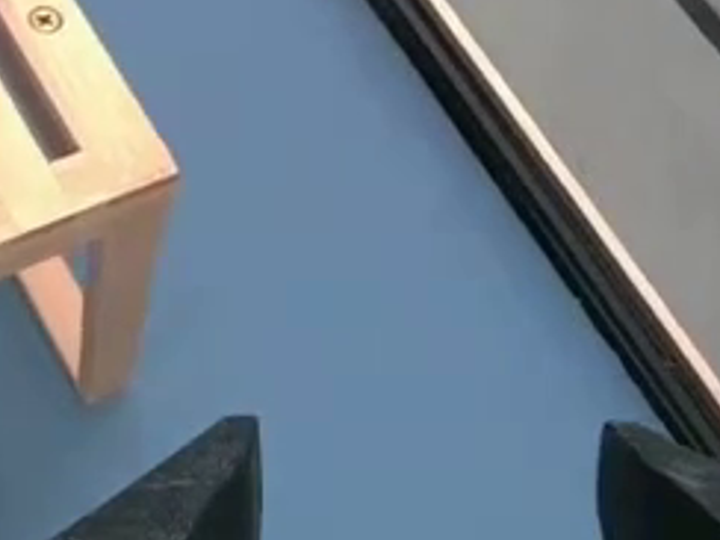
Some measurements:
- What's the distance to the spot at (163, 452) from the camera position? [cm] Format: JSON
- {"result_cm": 39.1}
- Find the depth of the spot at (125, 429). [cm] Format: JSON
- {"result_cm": 39.0}
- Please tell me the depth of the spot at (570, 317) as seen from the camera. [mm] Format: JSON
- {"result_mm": 480}
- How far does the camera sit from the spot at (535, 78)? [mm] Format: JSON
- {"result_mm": 1747}
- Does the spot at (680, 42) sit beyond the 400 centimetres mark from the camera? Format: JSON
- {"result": false}
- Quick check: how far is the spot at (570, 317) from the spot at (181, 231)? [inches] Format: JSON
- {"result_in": 7.8}
